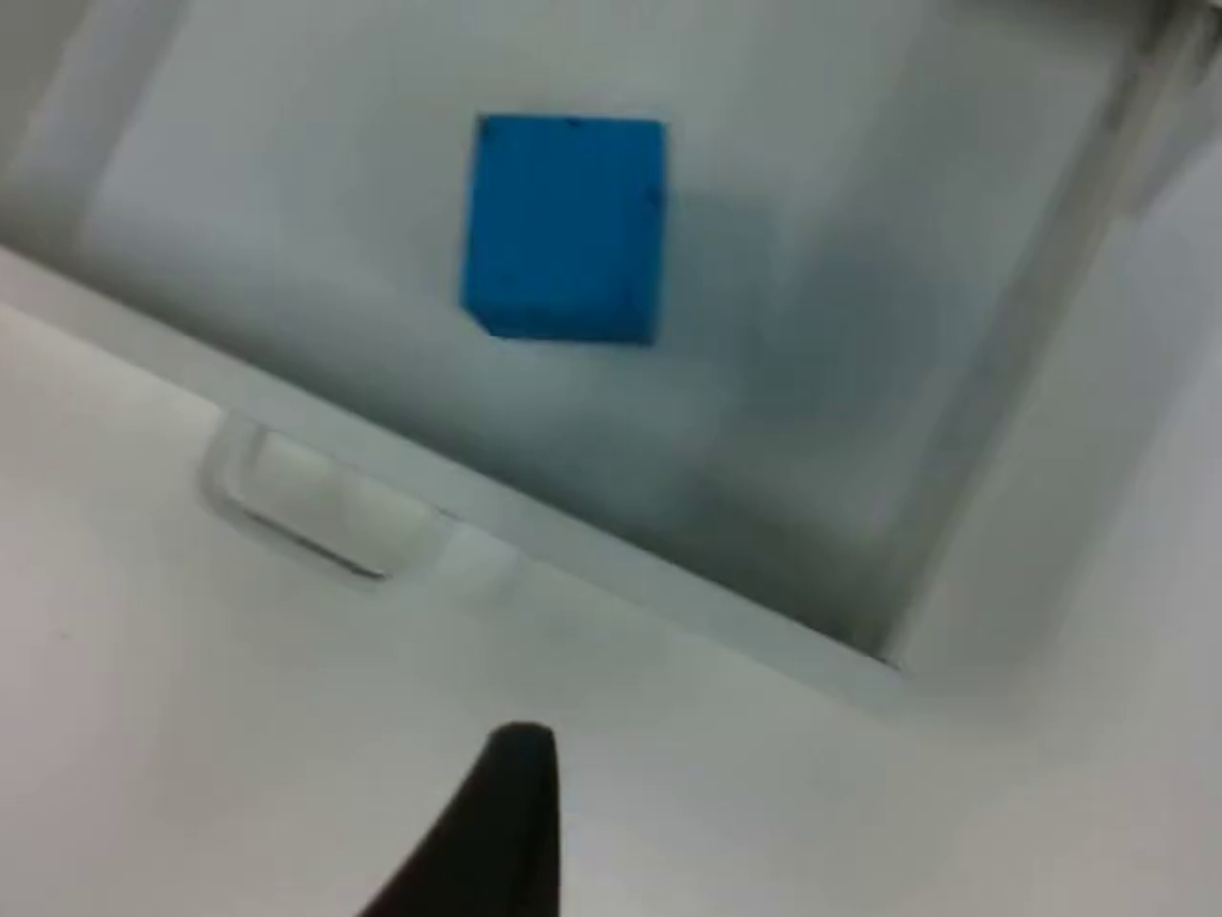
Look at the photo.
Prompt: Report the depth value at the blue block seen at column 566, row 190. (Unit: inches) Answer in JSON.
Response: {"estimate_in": 11.7}

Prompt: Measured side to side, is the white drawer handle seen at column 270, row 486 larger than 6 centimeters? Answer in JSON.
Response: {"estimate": false}

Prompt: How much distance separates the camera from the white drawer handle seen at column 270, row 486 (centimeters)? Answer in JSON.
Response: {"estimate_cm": 34.6}

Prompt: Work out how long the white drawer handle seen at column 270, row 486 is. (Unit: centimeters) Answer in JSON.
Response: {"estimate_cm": 7.2}

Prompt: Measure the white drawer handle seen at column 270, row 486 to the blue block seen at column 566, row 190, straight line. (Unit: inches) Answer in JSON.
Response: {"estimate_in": 5.0}

